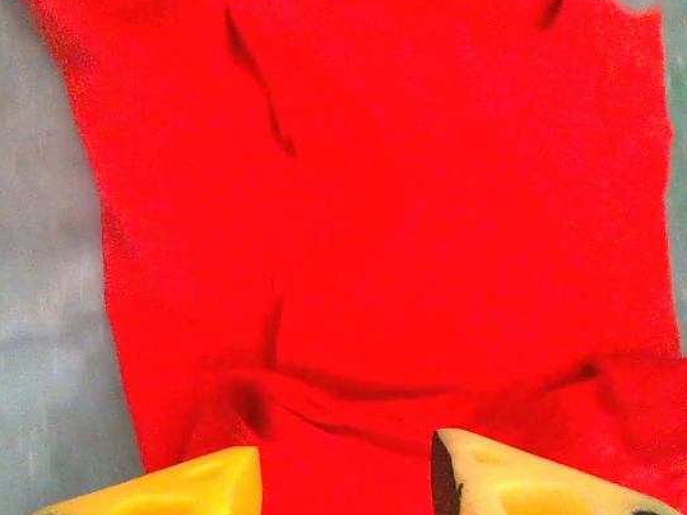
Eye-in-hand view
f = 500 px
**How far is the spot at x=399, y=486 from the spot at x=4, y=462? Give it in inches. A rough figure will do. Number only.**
6

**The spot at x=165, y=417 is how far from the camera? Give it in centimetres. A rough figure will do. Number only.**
17

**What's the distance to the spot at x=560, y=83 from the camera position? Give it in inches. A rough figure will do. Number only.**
11

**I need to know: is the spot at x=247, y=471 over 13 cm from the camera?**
no

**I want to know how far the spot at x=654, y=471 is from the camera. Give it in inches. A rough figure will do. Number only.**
9

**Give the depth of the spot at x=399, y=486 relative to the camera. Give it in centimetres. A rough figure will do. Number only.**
20

